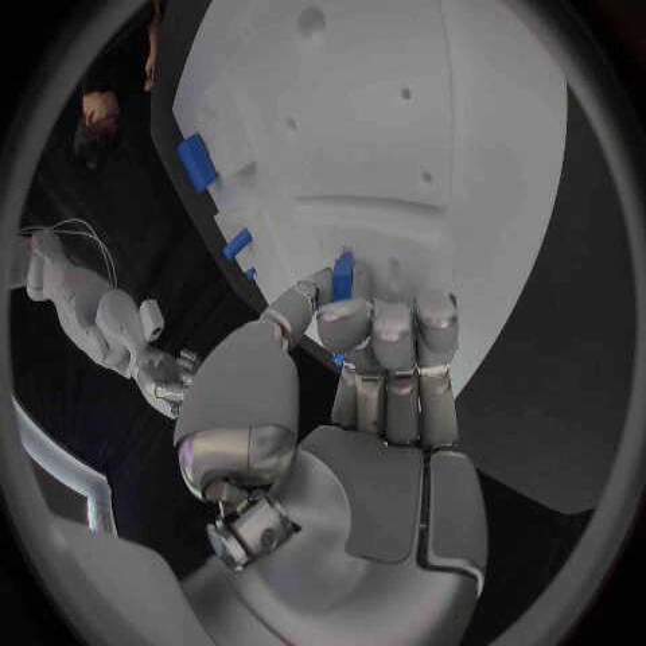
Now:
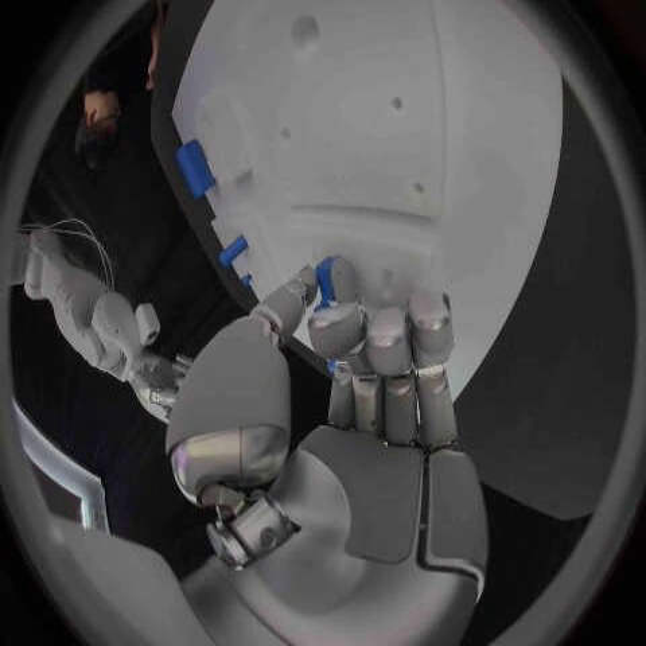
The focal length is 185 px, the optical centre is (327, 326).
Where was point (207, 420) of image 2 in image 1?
[219, 412]
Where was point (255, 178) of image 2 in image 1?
[259, 170]
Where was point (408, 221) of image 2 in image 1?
[415, 211]
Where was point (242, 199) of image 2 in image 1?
[246, 192]
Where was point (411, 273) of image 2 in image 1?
[418, 263]
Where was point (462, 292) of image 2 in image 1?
[469, 282]
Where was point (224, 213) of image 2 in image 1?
[227, 207]
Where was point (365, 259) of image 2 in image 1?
[372, 249]
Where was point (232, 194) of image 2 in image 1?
[235, 187]
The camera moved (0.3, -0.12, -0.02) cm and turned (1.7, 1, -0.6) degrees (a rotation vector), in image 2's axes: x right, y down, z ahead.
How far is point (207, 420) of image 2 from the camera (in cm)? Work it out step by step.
In image 1: (219, 412)
Lens distortion: too large to triangulate
Estimated depth ≈ 4.6 cm
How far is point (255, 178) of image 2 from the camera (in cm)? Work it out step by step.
In image 1: (259, 170)
Lens distortion: too large to triangulate
Estimated depth ≈ 13.6 cm
